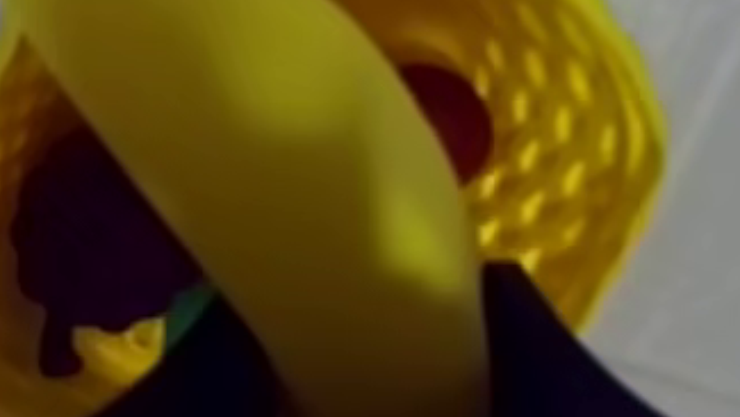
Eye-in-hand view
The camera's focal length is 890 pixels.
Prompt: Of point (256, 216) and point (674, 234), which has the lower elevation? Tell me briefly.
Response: The one that's lower is point (674, 234).

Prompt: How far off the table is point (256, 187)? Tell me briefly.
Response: Relative to the table, the height of point (256, 187) is 20.5 cm.

